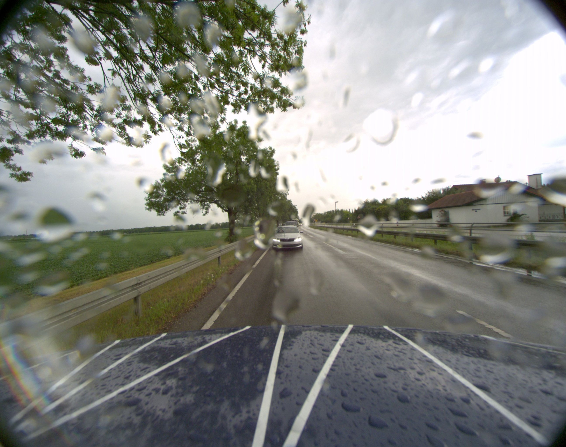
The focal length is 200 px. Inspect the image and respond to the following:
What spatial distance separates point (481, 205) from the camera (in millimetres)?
23395

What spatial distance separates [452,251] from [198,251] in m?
20.9

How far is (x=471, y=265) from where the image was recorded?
7244 mm

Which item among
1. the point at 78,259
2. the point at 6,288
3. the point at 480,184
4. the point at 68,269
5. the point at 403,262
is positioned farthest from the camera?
the point at 480,184

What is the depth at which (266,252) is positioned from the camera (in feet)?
37.0

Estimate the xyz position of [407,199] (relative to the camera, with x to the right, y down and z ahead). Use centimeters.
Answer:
(3565, -757, 5762)

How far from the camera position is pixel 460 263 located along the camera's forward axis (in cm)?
736

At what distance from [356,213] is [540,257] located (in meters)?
51.0

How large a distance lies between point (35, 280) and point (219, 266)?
39.8 ft

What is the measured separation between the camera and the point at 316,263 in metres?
8.10

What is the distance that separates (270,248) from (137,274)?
805 centimetres

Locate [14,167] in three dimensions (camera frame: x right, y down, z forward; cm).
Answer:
(-887, -189, 653)

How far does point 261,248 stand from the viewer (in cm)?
1358

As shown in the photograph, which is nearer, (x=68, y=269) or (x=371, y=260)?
(x=371, y=260)

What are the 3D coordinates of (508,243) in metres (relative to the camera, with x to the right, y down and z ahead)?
(7.93, 0.61, 7.03)

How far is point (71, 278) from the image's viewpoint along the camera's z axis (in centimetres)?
1120

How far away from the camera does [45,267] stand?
1570 cm

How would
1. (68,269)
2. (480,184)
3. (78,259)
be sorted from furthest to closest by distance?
(480,184) > (78,259) > (68,269)

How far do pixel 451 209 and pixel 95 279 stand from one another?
36.8 meters

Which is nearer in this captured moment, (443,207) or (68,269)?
(68,269)

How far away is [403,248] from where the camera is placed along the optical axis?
12.1m

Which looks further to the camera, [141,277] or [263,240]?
[263,240]

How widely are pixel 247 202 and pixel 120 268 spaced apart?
1331cm
